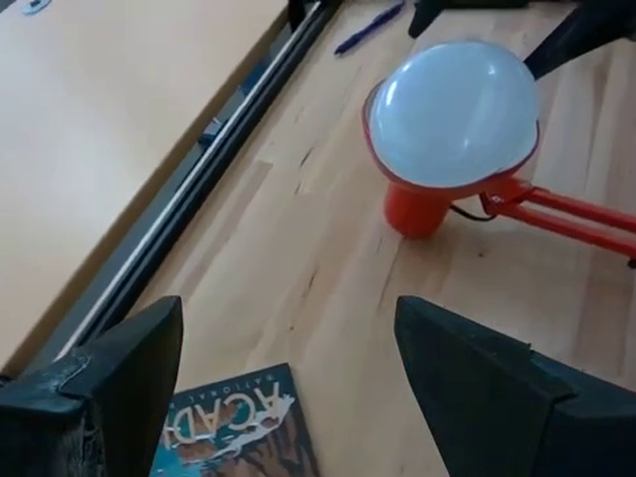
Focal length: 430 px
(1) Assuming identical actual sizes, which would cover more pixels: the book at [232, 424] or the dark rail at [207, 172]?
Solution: the book
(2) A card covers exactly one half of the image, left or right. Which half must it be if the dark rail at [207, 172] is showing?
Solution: right
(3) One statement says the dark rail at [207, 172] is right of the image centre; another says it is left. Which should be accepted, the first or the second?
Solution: the second
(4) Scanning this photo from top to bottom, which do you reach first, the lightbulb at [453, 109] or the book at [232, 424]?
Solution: the lightbulb
